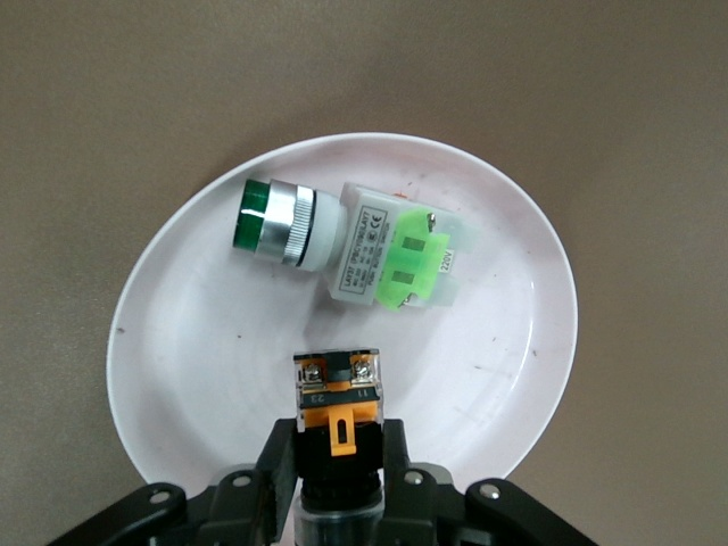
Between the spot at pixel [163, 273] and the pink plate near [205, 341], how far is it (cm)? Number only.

3.2

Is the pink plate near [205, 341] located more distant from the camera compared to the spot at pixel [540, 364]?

Nope

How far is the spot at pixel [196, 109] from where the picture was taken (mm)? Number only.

145

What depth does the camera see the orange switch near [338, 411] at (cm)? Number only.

15.2

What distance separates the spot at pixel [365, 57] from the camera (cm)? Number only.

15.1

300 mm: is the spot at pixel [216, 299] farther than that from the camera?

Nope

